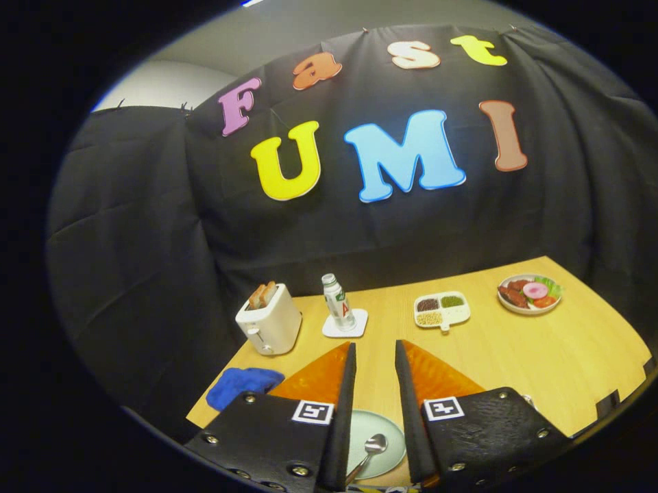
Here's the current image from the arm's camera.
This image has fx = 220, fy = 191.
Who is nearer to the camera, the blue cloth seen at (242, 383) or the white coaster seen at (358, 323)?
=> The blue cloth.
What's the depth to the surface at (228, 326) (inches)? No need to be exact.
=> Roughly 38 in.
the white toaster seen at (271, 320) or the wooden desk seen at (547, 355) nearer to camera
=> The wooden desk.
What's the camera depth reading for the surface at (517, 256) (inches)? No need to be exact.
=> Roughly 25 in.
